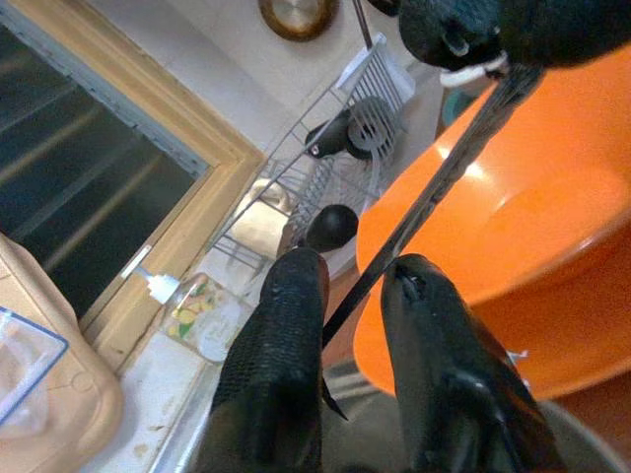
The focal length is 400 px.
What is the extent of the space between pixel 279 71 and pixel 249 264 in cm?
44.1

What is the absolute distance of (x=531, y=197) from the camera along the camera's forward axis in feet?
0.809

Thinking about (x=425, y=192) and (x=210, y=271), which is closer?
(x=425, y=192)

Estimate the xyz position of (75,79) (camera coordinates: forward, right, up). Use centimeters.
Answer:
(65.7, -40.6, 27.2)

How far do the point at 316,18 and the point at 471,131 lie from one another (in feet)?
2.396

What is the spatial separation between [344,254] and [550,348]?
269 mm

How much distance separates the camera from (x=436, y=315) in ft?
0.230

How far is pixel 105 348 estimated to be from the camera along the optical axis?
0.459 meters

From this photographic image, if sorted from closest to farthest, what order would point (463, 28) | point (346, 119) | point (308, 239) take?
point (463, 28)
point (308, 239)
point (346, 119)

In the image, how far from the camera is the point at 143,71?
681 millimetres

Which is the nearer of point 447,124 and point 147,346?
point 447,124

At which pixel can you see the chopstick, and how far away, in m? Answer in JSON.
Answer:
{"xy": [450, 167], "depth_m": 0.077}

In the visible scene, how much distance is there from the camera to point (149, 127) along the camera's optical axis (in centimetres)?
70.5

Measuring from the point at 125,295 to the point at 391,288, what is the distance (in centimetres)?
50.5

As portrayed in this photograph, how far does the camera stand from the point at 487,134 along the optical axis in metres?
0.072

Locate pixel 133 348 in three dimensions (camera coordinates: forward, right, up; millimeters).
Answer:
(474, -221, -128)

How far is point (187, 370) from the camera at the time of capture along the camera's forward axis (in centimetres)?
49.4

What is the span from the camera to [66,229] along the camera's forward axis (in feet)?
1.827
